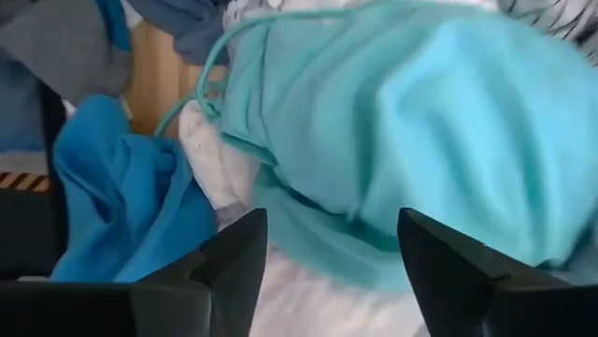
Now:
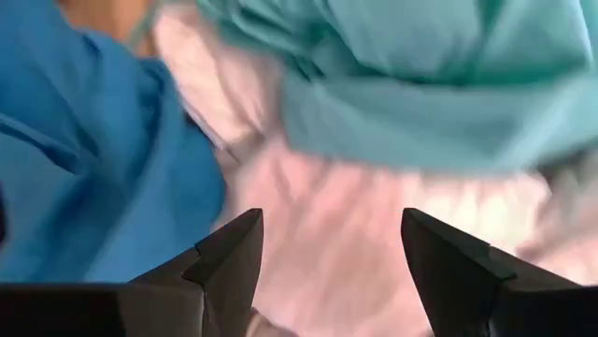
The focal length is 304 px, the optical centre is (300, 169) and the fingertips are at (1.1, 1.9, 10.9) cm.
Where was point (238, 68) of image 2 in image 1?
[233, 158]
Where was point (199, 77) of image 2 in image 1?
[205, 157]
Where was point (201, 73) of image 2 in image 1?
[207, 155]
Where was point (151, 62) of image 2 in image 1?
[172, 143]
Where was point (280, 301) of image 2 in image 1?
out of view
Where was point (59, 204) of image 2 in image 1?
[96, 239]
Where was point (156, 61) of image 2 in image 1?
[177, 141]
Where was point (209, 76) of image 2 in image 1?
[212, 158]
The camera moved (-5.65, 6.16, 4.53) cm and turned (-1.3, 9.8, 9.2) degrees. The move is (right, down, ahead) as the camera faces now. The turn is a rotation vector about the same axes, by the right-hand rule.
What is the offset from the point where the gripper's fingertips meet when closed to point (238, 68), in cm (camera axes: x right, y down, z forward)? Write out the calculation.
Match in image 1: (233, 158)
Lens distortion: small
Without the rotation = (233, 158) rotated by (1.3, -9.8, -9.2) degrees = (174, 166)
Parallax in y = 166 - 68 = 98 px
Pixels from centre = 166 - 169 = -3 px
Depth = (focal length · move down - pixels from centre · move ahead) / parallax = (304 · 6.16 - (-3) · 4.53) / 98 = (1872.64 - (-13.59)) / 98 = 1886.23 / 98 = 19.2 cm
Right of the camera = (x - centre x) · depth / focal length = (238 - 300) · 19.2 / 304 = -3.9 cm
Down from the camera = (y - centre y) · depth / focal length = (68 - 169) · 19.2 / 304 = -6.4 cm
From the fingertips = (right, down, depth) - fingertips = (-3.9, -6.4, 19.2) - (1.1, 1.9, 10.9) = (-5.0, -8.3, 8.3) cm
Between the fingers? no
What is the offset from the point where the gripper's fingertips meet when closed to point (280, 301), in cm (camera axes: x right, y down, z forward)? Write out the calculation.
Match in image 1: out of view, so can't triangulate
Depth ≈ 17.3 cm
Right of the camera = (x - centre x) · depth / focal length = (280 - 300) · 17.3 / 304 = -1.1 cm
Down from the camera = (y - centre y) · depth / focal length = (301 - 169) · 17.3 / 304 = 7.5 cm
From the fingertips = (right, down, depth) - fingertips = (-1.1, 7.5, 17.3) - (1.1, 1.9, 10.9) = (-2.2, 5.6, 6.4) cm
Between the fingers? no
